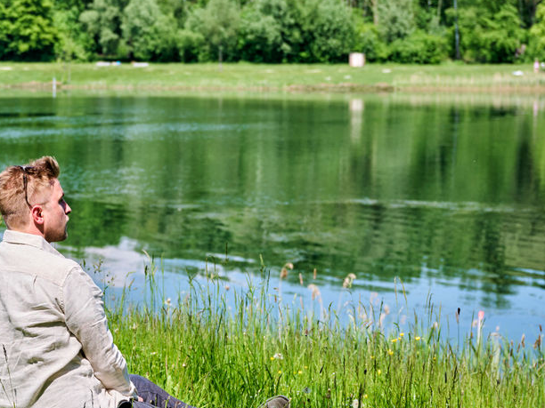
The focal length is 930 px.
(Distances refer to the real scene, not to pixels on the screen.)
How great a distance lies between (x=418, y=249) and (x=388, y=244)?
63 centimetres

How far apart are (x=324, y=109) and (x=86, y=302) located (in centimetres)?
4949

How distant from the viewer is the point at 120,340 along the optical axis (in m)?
7.59

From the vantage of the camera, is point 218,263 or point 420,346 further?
point 218,263

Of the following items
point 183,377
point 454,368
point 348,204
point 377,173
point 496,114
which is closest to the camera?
point 183,377

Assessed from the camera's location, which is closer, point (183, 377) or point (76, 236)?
point (183, 377)

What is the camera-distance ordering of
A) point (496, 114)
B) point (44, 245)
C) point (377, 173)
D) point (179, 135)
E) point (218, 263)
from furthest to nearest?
point (496, 114), point (179, 135), point (377, 173), point (218, 263), point (44, 245)

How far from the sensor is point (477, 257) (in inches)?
733

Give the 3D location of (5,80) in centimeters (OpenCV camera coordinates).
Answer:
(-2170, -1004, 7329)

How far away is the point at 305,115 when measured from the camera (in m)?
49.9

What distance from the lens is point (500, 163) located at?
32007mm

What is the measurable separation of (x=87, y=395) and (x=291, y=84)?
222ft

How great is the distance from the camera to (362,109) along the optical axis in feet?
175

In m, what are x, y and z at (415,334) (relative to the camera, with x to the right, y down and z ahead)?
(1.68, 1.54, 11.44)

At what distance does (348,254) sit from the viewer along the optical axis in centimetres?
1833

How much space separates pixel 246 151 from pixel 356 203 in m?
10.5

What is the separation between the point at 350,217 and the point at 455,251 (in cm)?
376

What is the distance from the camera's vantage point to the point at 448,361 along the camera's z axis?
942 cm

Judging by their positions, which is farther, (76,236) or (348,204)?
(348,204)

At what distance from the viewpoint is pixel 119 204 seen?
23098 millimetres

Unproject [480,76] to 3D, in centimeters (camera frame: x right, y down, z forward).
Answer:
(1583, -983, 7269)

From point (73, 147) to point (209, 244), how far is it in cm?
1704

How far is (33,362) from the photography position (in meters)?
4.57
